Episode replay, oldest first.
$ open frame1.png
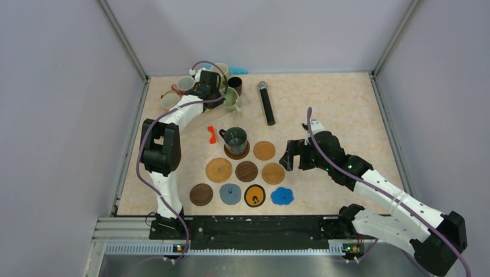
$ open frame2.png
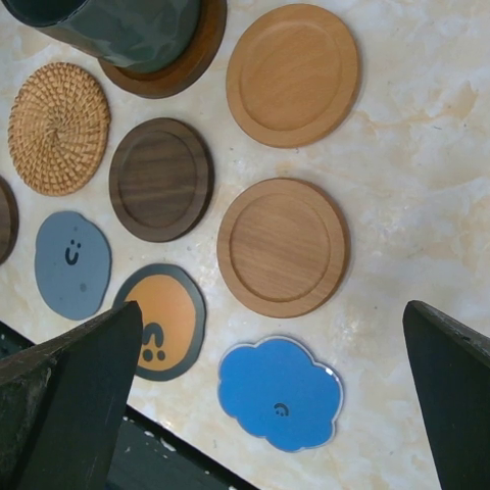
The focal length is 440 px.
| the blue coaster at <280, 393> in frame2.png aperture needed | 0.088 m. |
